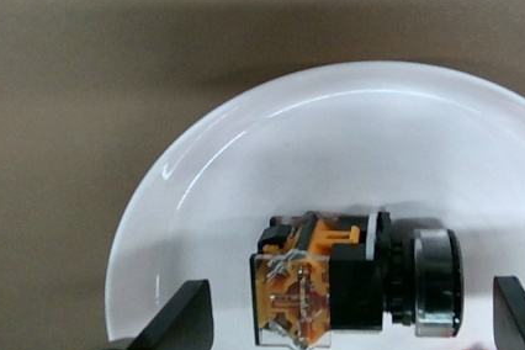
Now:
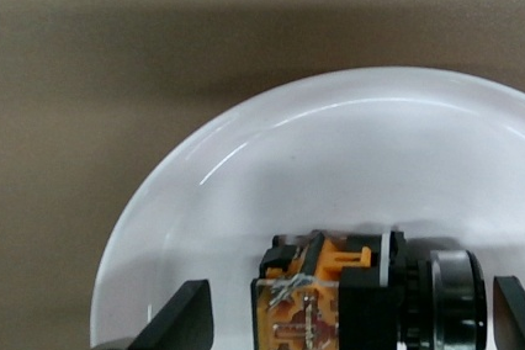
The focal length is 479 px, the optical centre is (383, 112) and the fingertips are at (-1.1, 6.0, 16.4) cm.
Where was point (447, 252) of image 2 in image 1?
[430, 230]
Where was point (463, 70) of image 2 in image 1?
[443, 64]
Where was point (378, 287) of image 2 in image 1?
[364, 260]
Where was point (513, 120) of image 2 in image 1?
[490, 110]
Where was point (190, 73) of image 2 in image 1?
[192, 68]
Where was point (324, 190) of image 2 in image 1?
[317, 174]
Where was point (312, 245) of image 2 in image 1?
[306, 225]
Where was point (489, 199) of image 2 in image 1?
[470, 182]
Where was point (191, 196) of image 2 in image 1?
[195, 181]
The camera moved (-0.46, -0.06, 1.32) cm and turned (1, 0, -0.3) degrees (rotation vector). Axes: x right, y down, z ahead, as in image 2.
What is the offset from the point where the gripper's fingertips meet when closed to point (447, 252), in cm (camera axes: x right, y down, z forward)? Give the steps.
In image 1: (430, 230)
Lens distortion: small, but the shift is too small to rely on once the turn is undone
Estimated depth ≈ 14.9 cm
Right of the camera = (x - centre x) × depth / focal length = (447 - 383) × 14.9 / 479 = 2.0 cm
Down from the camera = (y - centre y) × depth / focal length = (252 - 112) × 14.9 / 479 = 4.4 cm
From the fingertips = (right, down, depth) - fingertips = (2.0, 4.4, 14.9) - (-1.1, 6.0, 16.4) = (3.1, -1.6, -1.5) cm
Is that point where the fingertips would close? maybe
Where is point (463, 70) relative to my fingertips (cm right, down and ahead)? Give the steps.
In image 1: (443, 64)
Lens distortion: small
With the camera's turn undone = (443, 64) rotated by (-1, 0, 0.3) degrees = (443, 73)
Disparity in x = 443 - 463 = -20 px
Pixels from centre = 443 - 383 = 60 px
Depth = (focal length × move right - pixels from centre × move ahead) / disparity = (479 × (-0.46) - 60 × 1.32) / (-20) = (-220.34 - 79.2) / (-20) = -299.54 / (-20) = 15.0 cm
Right of the camera = (x - centre x) × depth / focal length = (463 - 383) × 15.0 / 479 = 2.5 cm
Down from the camera = (y - centre y) × depth / focal length = (70 - 112) × 15.0 / 479 = -1.3 cm
From the fingertips = (right, down, depth) - fingertips = (2.5, -1.3, 15.0) - (-1.1, 6.0, 16.4) = (3.6, -7.3, -1.4) cm
Is that point where the fingertips would close? no
